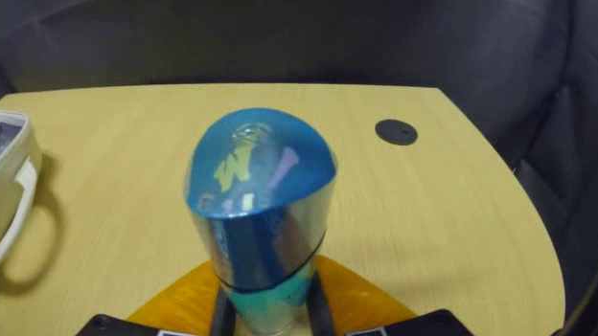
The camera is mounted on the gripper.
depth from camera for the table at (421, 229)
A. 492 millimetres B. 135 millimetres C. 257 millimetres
C.
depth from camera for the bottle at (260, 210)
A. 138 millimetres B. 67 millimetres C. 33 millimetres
B.
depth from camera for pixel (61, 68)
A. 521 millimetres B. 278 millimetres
A.
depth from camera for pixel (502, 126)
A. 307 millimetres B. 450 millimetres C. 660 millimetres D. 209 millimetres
C.
